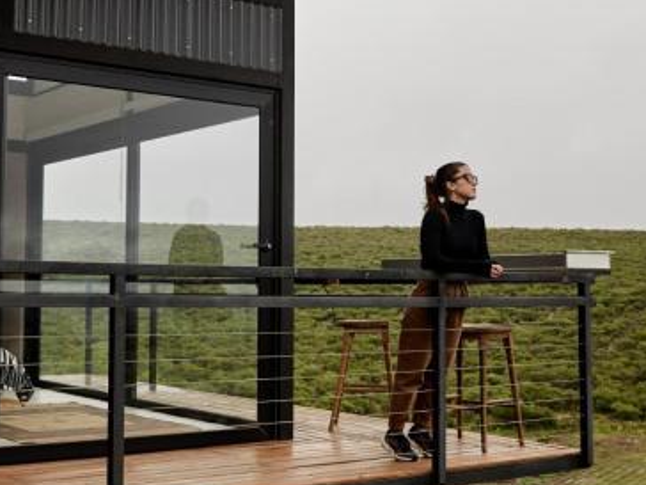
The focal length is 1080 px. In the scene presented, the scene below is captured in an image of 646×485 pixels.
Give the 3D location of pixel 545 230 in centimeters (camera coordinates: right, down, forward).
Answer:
(588, -34, 2942)

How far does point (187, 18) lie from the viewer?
6312mm

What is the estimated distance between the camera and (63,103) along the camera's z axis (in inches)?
230

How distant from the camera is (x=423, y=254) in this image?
531cm

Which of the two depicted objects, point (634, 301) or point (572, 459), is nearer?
point (572, 459)

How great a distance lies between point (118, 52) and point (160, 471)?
233 centimetres

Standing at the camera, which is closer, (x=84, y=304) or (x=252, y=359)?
(x=84, y=304)

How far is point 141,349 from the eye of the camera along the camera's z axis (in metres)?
6.20

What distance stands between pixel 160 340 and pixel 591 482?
13693 mm

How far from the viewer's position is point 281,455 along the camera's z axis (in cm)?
588

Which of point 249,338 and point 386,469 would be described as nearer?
point 386,469

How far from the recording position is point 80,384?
600cm

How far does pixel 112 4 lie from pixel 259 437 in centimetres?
269

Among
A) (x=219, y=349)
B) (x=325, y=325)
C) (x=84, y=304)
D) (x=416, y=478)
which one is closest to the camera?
(x=84, y=304)

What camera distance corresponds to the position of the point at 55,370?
595cm

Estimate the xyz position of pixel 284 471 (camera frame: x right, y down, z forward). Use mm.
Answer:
(-188, 1113, 5322)

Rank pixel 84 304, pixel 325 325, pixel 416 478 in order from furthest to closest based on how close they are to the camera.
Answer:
pixel 325 325, pixel 416 478, pixel 84 304

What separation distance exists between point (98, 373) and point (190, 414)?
62cm

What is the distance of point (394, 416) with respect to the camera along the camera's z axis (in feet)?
18.5

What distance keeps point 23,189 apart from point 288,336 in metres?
1.91

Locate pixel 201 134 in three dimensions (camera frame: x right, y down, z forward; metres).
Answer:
(-0.72, -0.65, 6.42)

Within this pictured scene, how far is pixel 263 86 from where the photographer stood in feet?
21.8

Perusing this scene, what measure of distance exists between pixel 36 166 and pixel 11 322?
3.07 feet
